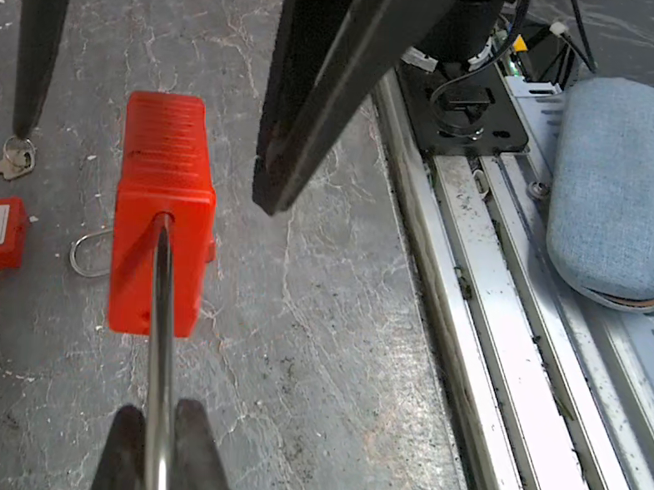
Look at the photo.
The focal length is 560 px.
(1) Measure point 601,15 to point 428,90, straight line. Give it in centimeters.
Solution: 18.6 cm
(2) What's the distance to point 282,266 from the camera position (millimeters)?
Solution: 354 mm
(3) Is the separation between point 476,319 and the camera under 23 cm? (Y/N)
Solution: N
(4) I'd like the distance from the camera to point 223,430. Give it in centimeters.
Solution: 30.2 cm
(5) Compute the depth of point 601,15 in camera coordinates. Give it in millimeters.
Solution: 518 mm
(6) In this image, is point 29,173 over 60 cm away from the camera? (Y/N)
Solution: N
